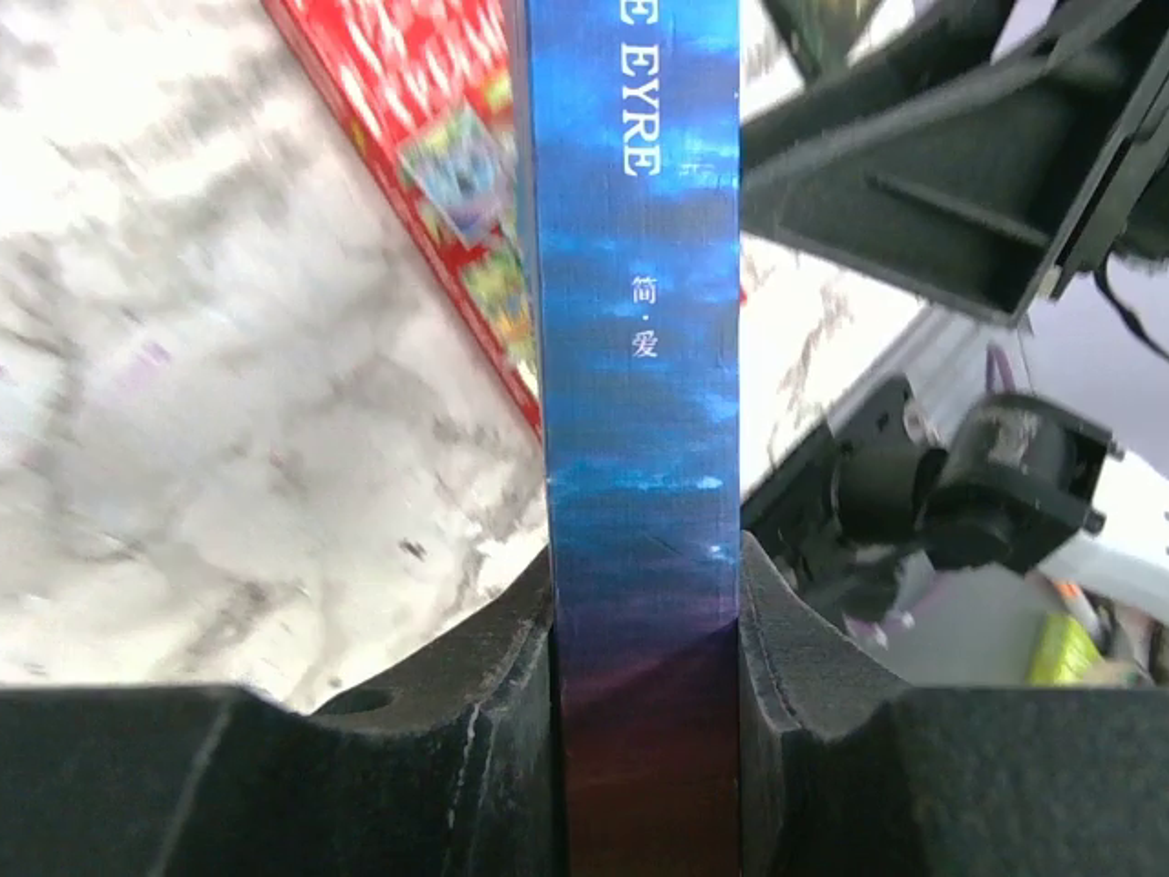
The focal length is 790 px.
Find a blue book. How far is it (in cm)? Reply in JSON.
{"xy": [621, 63], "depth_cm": 8.8}
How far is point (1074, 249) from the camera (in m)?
0.203
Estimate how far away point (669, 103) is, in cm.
9.1
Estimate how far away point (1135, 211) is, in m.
0.221
